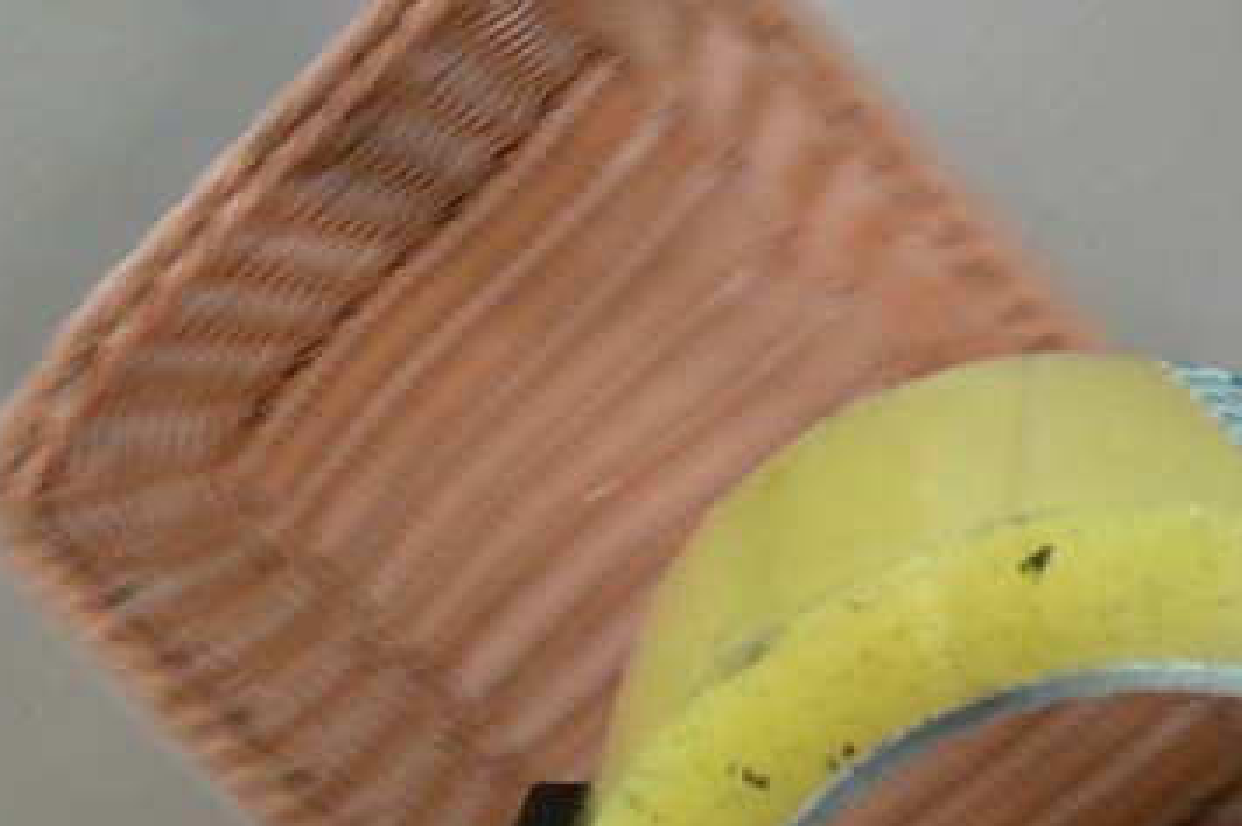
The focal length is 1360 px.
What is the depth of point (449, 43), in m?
0.335
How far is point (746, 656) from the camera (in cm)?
11.7
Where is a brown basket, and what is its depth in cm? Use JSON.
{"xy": [358, 467], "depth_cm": 39.7}
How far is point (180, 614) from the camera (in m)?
0.371
